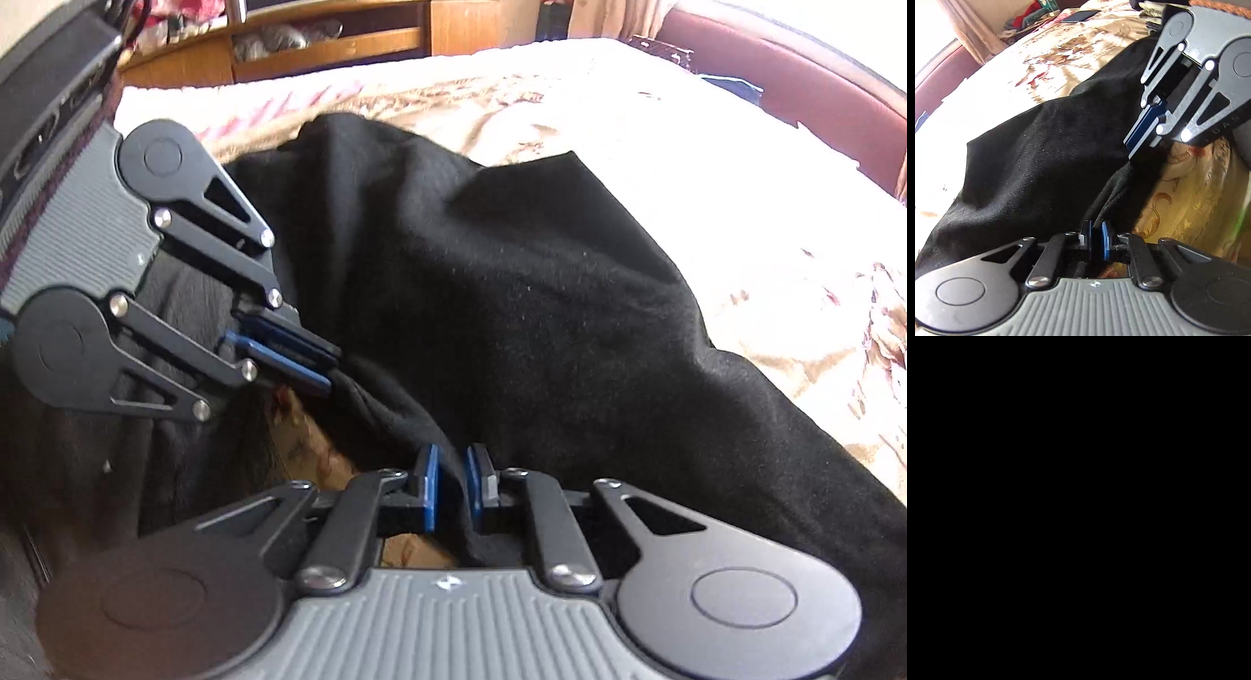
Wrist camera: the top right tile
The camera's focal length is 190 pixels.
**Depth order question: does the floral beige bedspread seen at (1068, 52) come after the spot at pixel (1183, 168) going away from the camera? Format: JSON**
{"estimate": true}

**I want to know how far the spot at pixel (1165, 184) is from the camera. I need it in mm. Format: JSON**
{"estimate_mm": 194}

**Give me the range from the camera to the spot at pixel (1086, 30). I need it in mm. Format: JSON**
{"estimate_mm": 602}

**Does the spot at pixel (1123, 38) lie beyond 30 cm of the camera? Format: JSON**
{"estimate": true}

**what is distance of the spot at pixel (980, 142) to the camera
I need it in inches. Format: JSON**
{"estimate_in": 9.9}

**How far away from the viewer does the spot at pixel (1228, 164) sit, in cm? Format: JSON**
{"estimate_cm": 19.5}

